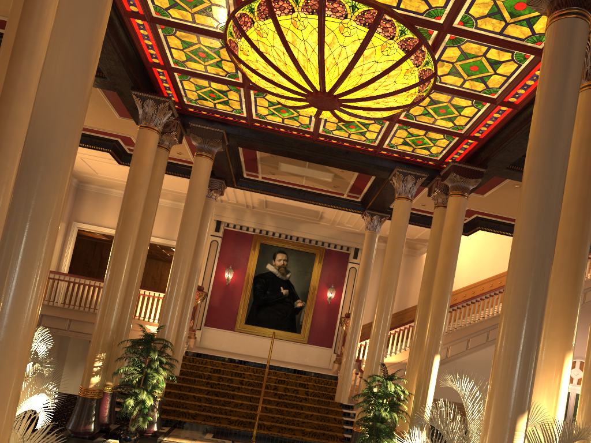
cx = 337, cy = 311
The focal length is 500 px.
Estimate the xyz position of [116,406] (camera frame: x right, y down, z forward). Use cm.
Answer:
(-469, 207, 1086)

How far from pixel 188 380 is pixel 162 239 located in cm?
701

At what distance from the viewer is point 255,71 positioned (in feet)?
22.7

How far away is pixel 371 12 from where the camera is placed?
5.72 meters

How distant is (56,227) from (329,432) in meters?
8.70

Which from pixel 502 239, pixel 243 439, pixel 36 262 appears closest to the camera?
pixel 36 262

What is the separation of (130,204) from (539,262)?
680 centimetres

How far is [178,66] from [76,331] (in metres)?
8.15

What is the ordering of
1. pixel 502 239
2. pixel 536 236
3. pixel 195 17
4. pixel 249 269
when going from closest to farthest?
pixel 536 236 < pixel 195 17 < pixel 249 269 < pixel 502 239

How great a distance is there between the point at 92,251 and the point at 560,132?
1877cm

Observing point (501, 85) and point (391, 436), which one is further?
point (391, 436)

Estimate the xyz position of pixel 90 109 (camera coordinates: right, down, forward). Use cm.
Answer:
(-509, -414, 1034)

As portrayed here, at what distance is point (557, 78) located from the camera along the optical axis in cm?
423

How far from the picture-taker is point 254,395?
12.3 m

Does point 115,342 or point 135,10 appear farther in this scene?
point 115,342

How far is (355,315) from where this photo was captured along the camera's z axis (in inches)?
505

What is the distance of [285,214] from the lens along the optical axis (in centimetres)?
1660

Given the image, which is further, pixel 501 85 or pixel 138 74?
pixel 138 74

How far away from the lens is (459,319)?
728 inches

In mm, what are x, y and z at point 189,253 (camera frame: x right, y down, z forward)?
(-2722, -1064, 9302)

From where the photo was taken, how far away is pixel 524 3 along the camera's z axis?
535cm

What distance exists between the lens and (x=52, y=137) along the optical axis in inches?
145

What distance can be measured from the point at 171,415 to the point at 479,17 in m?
9.26
